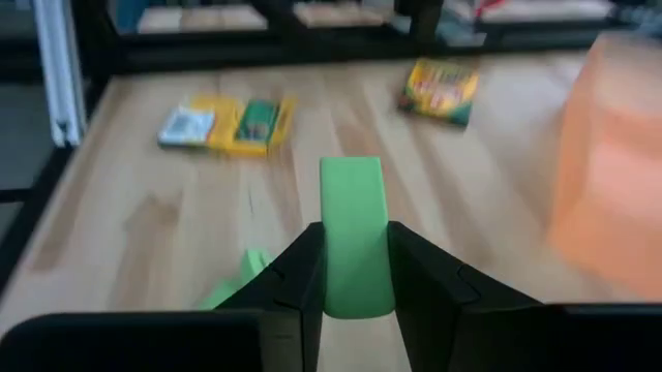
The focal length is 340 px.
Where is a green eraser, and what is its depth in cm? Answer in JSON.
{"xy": [359, 299], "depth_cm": 9.2}
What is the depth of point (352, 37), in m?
0.409
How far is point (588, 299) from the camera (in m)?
0.216
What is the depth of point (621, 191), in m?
0.282
